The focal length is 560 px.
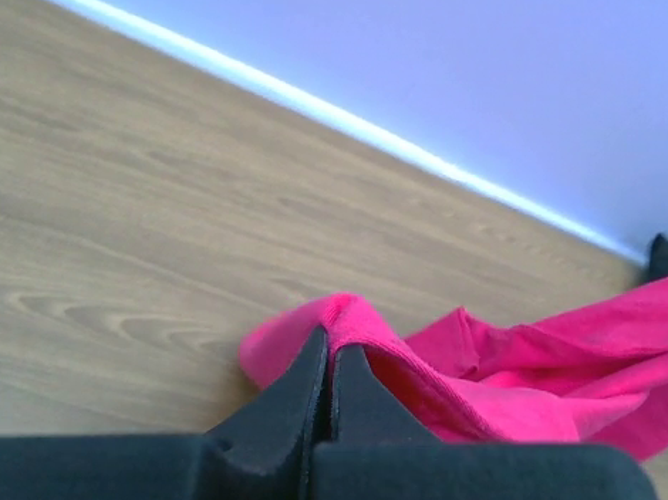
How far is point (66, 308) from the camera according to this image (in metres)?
0.373

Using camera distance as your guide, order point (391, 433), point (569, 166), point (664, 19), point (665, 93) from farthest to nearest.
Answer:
point (569, 166)
point (665, 93)
point (664, 19)
point (391, 433)

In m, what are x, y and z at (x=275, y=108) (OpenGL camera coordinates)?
(-0.062, 0.150, -0.603)

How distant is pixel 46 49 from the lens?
1.644ft

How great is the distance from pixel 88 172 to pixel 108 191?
2.2 centimetres

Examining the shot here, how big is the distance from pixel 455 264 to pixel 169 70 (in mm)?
351

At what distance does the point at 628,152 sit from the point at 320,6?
414 millimetres

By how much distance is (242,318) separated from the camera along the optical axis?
43.1cm

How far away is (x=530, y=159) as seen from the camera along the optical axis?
2.280 ft

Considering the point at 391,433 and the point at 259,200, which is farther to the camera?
the point at 259,200

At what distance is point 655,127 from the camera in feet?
2.128

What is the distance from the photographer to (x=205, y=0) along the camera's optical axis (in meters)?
0.574

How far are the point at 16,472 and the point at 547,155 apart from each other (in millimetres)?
729

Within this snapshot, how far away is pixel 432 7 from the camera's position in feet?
1.853

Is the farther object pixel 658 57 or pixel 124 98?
pixel 658 57

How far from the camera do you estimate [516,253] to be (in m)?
0.659

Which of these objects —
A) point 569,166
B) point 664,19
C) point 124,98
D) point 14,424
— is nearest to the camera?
point 14,424

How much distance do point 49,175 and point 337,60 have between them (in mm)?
324

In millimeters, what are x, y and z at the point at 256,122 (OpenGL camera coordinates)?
(-78, 129, -575)

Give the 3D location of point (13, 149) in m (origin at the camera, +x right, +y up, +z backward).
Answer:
(-0.239, 0.074, -0.426)

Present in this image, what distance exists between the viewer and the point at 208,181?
498 mm

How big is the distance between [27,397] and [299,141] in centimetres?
35.8

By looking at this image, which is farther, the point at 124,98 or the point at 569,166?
the point at 569,166
